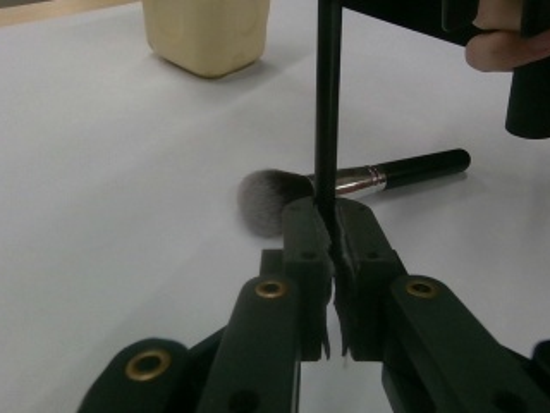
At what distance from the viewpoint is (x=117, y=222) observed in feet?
0.620

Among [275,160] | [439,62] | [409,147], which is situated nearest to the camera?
[275,160]

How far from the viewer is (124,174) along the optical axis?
214 mm

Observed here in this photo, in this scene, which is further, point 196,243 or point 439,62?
point 439,62

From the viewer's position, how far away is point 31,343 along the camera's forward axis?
14.3cm

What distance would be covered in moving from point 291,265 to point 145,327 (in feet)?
0.329

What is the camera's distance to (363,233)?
8.6cm

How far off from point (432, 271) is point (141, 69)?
26.1 cm

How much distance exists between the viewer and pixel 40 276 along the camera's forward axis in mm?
163

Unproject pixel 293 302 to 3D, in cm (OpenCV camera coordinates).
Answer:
(0.3, 1.7, 6.8)

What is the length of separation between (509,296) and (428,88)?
0.759ft

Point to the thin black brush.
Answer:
(325, 104)

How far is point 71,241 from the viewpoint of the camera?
0.178 m

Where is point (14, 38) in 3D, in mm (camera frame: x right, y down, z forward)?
(-211, -136, 309)

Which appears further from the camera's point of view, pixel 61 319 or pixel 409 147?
pixel 409 147

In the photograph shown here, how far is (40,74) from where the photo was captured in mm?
276

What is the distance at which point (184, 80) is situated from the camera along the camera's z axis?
11.78 inches

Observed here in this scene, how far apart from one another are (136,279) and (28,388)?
0.174ft
